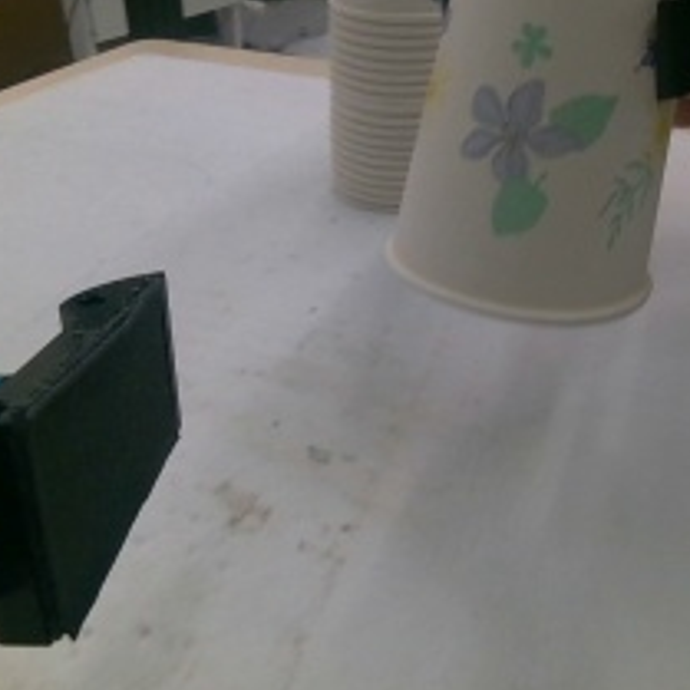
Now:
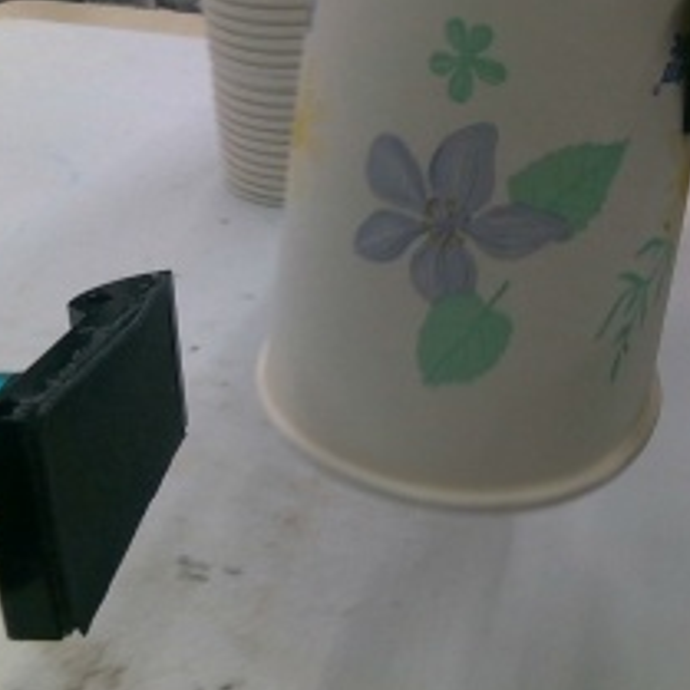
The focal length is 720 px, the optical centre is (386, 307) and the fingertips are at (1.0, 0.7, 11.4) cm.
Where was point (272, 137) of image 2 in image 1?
[379, 152]
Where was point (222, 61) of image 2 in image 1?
[342, 89]
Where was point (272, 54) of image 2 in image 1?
[383, 85]
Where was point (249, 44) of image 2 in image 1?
[365, 76]
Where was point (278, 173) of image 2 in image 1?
[381, 182]
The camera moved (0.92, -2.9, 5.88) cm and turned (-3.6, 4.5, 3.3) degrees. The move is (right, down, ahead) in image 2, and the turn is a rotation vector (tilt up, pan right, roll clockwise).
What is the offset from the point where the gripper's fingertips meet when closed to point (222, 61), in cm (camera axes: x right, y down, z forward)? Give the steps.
Match in image 1: (342, 89)
Lens distortion: small
Corrected for the turn = (342, 89) rotated by (3.6, -4.5, -3.3) degrees = (269, 41)
Parallax in x = 269 - 222 = 47 px
Pixels from centre = 269 - 386 = -117 px
Depth = (focal length * move right - pixels from centre * move ahead) / parallax = (720 * 0.92 - (-117) * 5.88) / 47 = (662.4 - (-687.96)) / 47 = 1350.36 / 47 = 28.7 cm
Right of the camera = (x - centre x) * depth / focal length = (222 - 386) * 28.7 / 720 = -6.5 cm
Down from the camera = (y - centre y) * depth / focal length = (61 - 307) * 28.7 / 720 = -9.8 cm
From the fingertips = (right, down, depth) - fingertips = (-6.5, -9.8, 28.7) - (1.0, 0.7, 11.4) = (-7.5, -10.5, 17.3) cm
Between the fingers? no
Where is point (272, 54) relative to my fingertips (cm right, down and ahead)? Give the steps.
Match in image 1: (383, 85)
Lens distortion: small
Corrected for the turn = (383, 85) rotated by (3.6, -4.5, -3.3) degrees = (311, 36)
Parallax in x = 311 - 272 = 39 px
Pixels from centre = 311 - 386 = -75 px
Depth = (focal length * move right - pixels from centre * move ahead) / parallax = (720 * 0.92 - (-75) * 5.88) / 39 = (662.4 - (-441)) / 39 = 1103.4 / 39 = 28.3 cm
Right of the camera = (x - centre x) * depth / focal length = (272 - 386) * 28.3 / 720 = -4.5 cm
Down from the camera = (y - centre y) * depth / focal length = (54 - 307) * 28.3 / 720 = -9.9 cm
From the fingertips = (right, down, depth) - fingertips = (-4.5, -9.9, 28.3) - (1.0, 0.7, 11.4) = (-5.5, -10.6, 16.9) cm
Between the fingers? no
